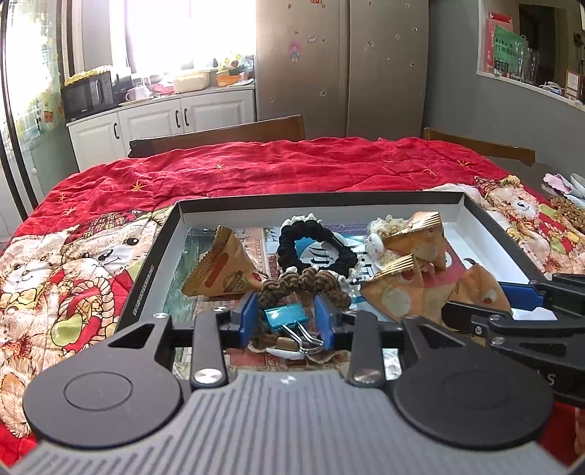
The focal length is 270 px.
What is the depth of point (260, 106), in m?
1.20
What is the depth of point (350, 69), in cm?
113.7
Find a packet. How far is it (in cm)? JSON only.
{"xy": [395, 291], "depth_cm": 16.4}
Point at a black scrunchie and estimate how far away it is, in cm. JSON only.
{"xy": [299, 230], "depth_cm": 22.1}
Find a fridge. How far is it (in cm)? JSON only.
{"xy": [346, 65], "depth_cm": 112.4}
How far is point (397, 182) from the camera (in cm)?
36.8
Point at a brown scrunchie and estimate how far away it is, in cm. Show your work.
Pixel: (313, 281)
Edge pixels: (261, 288), (340, 287)
Size in pixels = √((340 - 261)² + (288 - 287)²) = 79 px
True size ≈ 5.2 cm
Depth = focal length · true size / size in pixels = 270 · 5.2 / 79 = 17.8 cm
